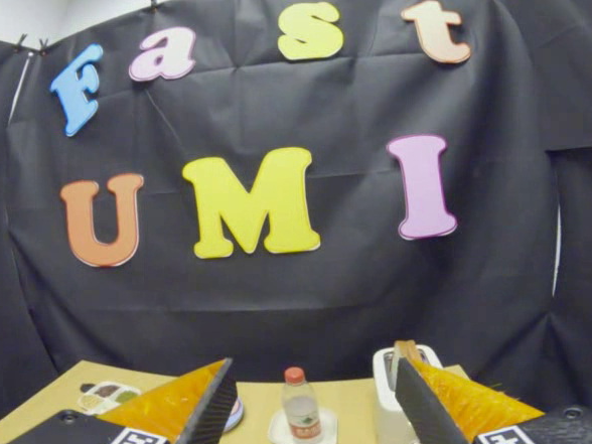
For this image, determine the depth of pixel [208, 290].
84.3 centimetres
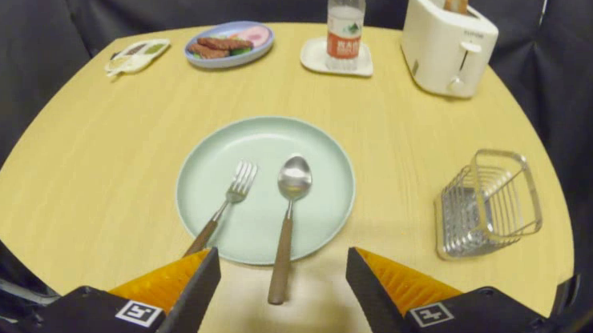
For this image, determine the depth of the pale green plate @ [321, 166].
30.5 centimetres
